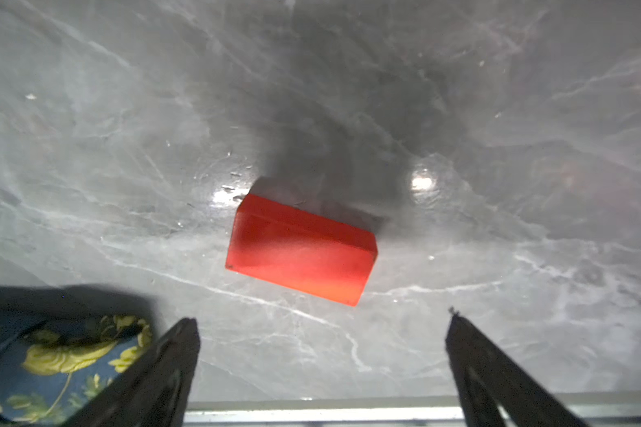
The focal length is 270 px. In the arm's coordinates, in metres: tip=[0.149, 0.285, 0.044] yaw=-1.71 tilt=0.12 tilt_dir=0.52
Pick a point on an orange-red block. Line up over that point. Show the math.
Orange-red block: at (296, 249)
Where the gripper would land: (318, 285)
Offset right in the image ≈ -0.009 m
Offset up in the image ≈ 0.016 m
Image right, in the arm's axes = (cos(yaw), sin(yaw)) = (cos(-1.71), sin(-1.71)) = (-0.139, -0.990)
Image up, in the arm's axes = (-sin(yaw), cos(yaw)) = (0.990, -0.139)
Move = offset right × image right + offset up × image up = -0.009 × (-0.139, -0.990) + 0.016 × (0.990, -0.139) = (0.017, 0.007) m
Target = tip + move = (0.149, 0.285) + (0.017, 0.007) = (0.166, 0.292) m
Distance to move = √(0.017² + 0.007²) = 0.018 m
Lined up before moving (within 0.02 m)? 0.018 < 0.02, so yes
